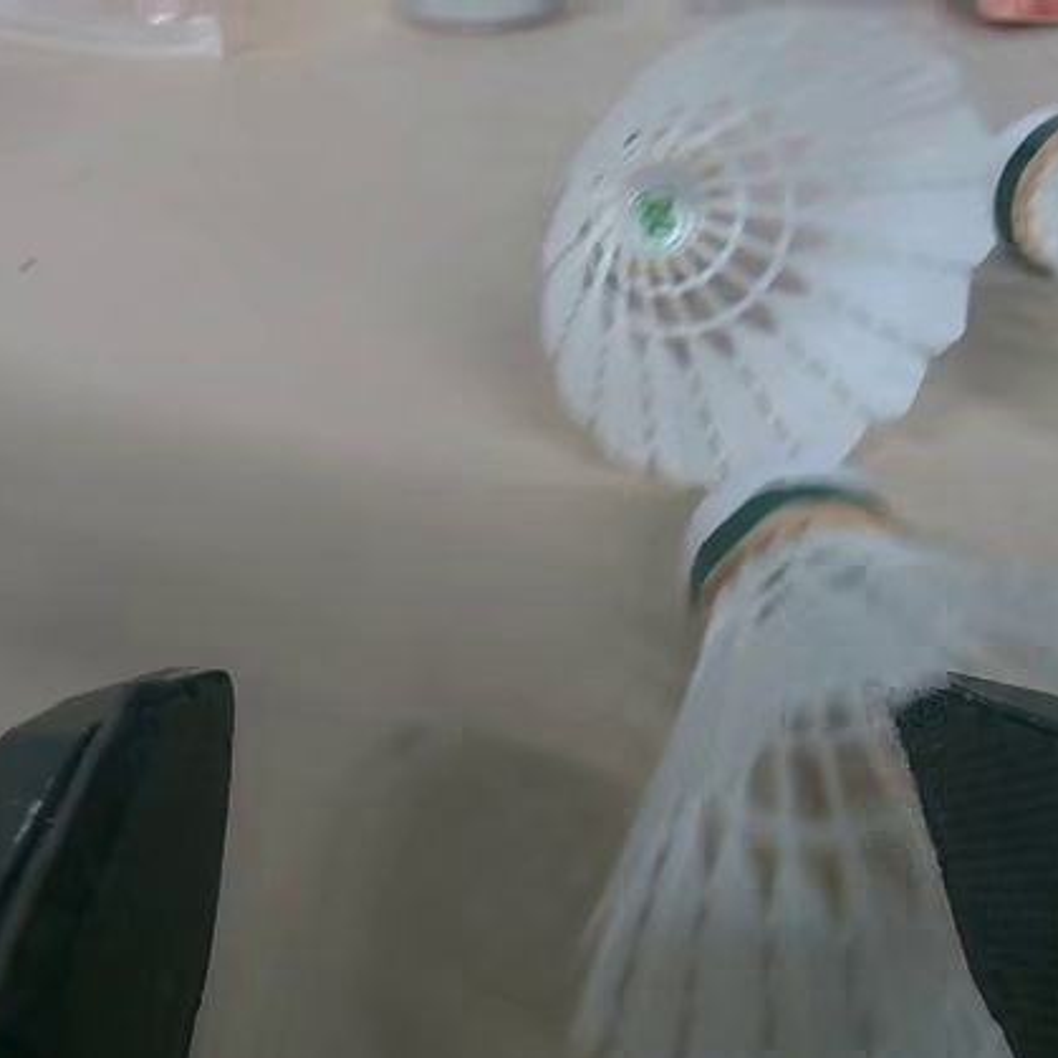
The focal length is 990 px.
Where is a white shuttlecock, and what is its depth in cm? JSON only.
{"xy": [768, 238], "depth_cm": 16.6}
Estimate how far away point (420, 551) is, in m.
0.147
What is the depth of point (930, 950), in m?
0.093
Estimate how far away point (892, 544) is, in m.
0.119
